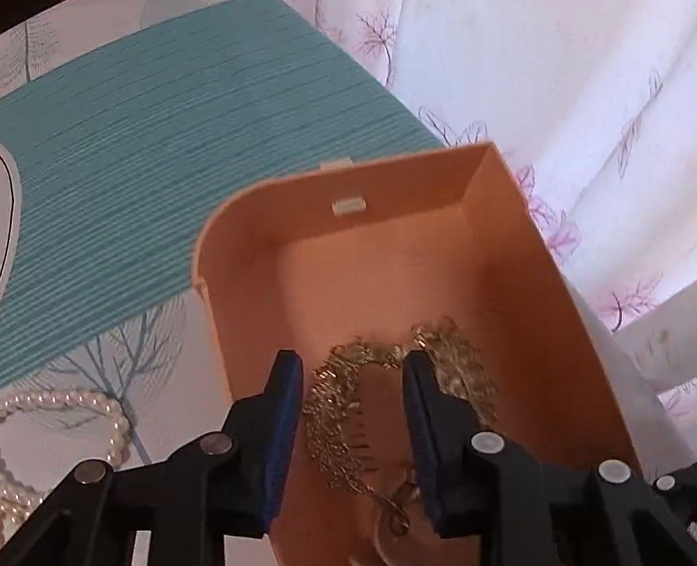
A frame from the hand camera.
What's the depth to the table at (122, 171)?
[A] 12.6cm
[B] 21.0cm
B
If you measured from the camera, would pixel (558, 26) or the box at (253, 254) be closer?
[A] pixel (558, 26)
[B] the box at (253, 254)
B
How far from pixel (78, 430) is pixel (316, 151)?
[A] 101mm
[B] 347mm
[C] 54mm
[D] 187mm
D
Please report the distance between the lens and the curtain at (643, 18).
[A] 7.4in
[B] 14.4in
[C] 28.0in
A
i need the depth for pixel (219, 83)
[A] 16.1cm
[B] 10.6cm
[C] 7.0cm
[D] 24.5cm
D
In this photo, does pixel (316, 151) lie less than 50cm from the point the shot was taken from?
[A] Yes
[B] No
A
